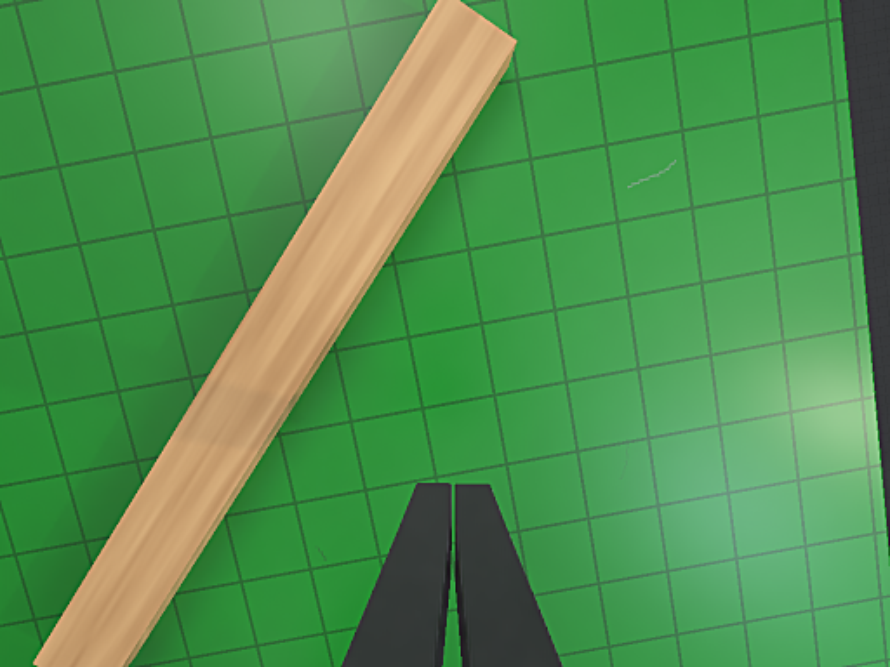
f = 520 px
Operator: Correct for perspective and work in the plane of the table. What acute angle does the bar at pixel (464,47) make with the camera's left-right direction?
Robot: 57°
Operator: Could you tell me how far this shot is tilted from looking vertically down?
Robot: 7°
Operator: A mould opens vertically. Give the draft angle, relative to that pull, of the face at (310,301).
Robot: 90°
